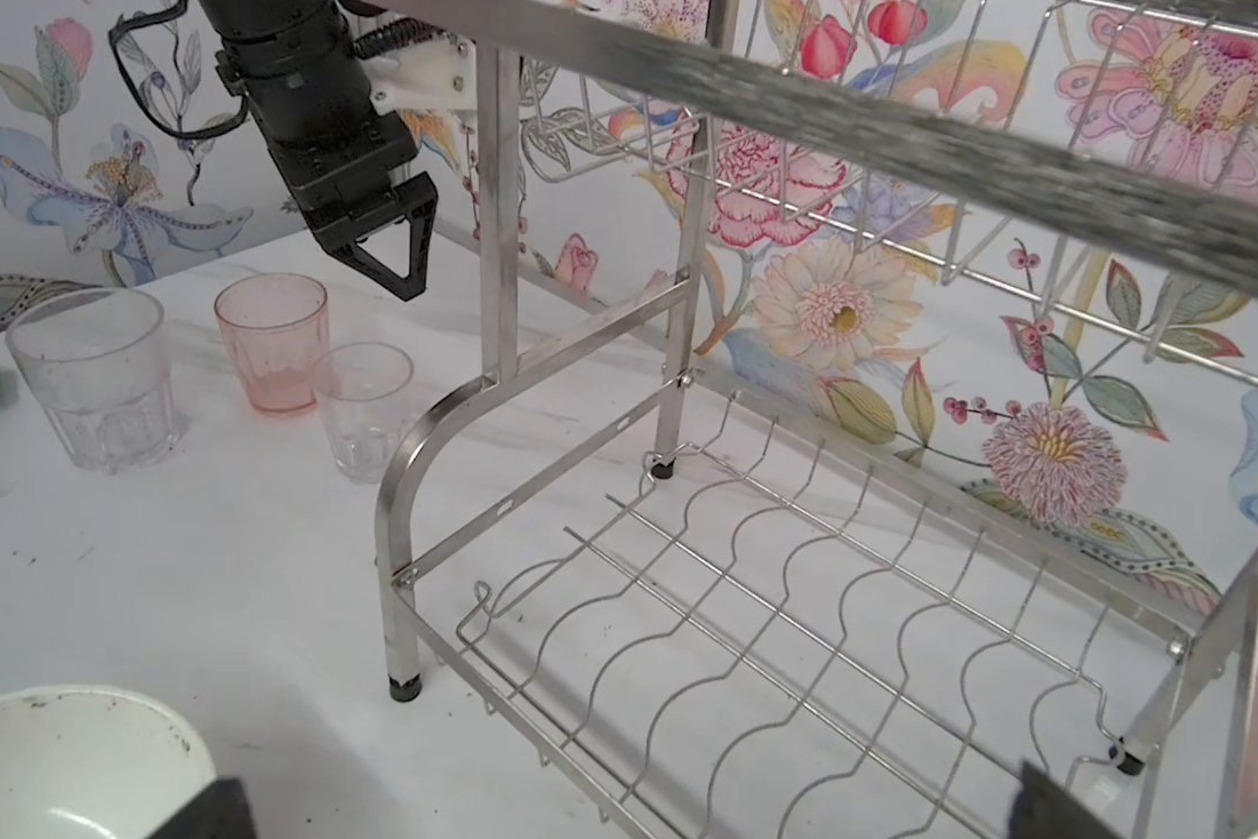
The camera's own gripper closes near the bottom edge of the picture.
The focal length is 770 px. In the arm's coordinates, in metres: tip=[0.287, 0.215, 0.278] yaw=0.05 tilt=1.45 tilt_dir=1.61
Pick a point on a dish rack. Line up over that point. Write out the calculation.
Dish rack: pixel (862, 660)
Going straight down, the gripper lands: below the image
Gap right in the image ≈ 0.170 m
Gap up in the image ≈ 0.237 m
Image right, in the arm's axes = (cos(yaw), sin(yaw)) = (cos(0.05), sin(0.05)) = (0.999, 0.050)
Image up, in the arm's axes = (-sin(yaw), cos(yaw)) = (-0.050, 0.999)
Move = gap right × image right + gap up × image up = 0.170 × (0.999, 0.050) + 0.237 × (-0.050, 0.999) = (0.158, 0.245) m
New position = tip + move = (0.287, 0.215) + (0.158, 0.245) = (0.445, 0.460) m
Length of the move = √(0.158² + 0.245²) = 0.292 m
Lined up already (within 0.02 m)? 0.292 ≥ 0.02, so no
